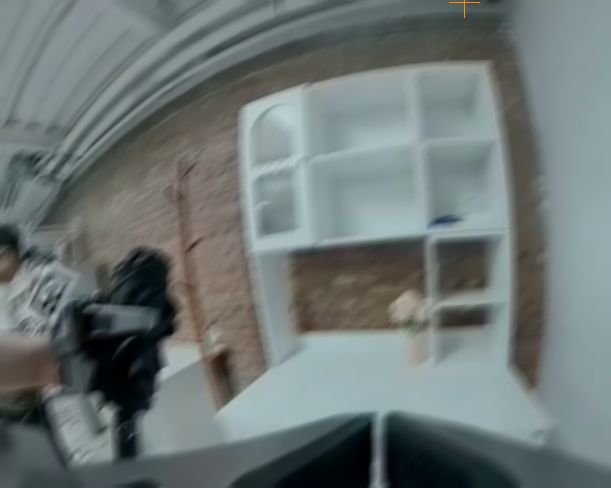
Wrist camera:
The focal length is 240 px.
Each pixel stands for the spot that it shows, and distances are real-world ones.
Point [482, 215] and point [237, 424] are 43.2 in apart.
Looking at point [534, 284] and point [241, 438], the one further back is point [534, 284].
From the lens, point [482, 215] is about 28.0 in away.
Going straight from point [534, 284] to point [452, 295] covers 18.4 in.
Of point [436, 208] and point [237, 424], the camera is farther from point [436, 208].
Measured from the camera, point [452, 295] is 33.7 in away.
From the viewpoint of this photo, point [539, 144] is 31.7 in away.
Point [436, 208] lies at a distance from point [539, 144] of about 25.3 in.
